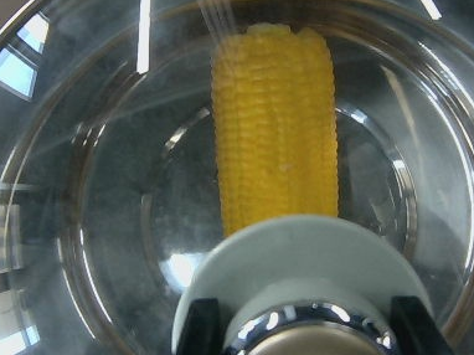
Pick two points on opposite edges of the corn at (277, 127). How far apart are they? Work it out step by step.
Actual size: about 4.9 cm
Endpoints: (214, 131), (334, 124)
Apparent size = sqrt((334 - 214)^2 + (131 - 124)^2) = 120 px
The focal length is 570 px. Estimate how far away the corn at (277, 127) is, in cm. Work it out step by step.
Depth = focal length * actual size / apparent size = 570 * 4.9 / 120 = 23.3 cm
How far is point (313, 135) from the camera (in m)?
0.23
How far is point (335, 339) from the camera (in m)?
0.13
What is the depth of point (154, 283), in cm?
27.2
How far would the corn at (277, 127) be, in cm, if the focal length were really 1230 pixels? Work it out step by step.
Depth = focal length * actual size / apparent size = 1230 * 4.9 / 120 = 50.2 cm
